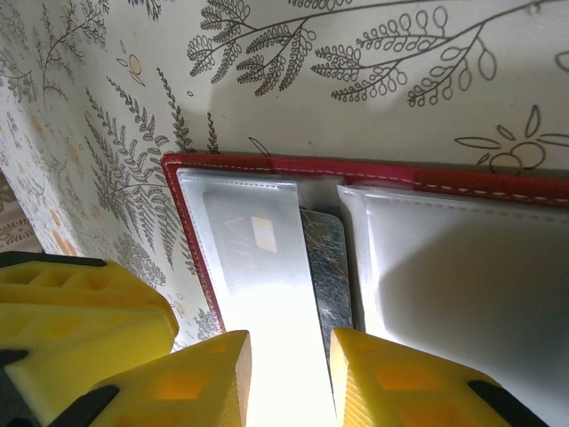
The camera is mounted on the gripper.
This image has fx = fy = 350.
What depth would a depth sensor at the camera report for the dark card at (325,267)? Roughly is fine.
9 centimetres or so.

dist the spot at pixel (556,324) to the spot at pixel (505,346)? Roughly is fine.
1 centimetre or so.

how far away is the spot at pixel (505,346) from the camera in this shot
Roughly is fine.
The camera is 7 centimetres from the spot at pixel (505,346).

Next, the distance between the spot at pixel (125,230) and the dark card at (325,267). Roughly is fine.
That's roughly 17 centimetres.

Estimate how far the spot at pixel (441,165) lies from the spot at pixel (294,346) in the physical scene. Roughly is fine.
Estimated: 8 centimetres.

